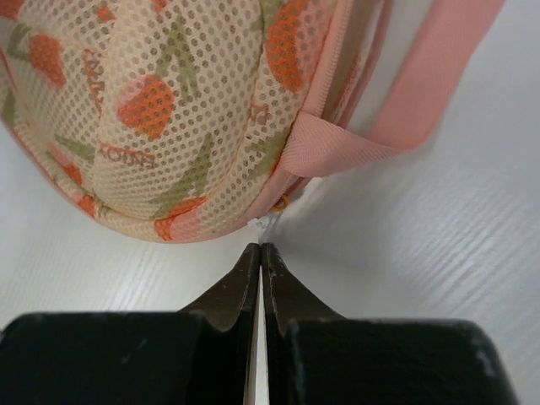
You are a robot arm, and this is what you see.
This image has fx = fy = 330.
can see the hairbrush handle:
no
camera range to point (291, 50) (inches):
4
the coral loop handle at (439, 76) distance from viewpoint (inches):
5
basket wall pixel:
no basket wall in view
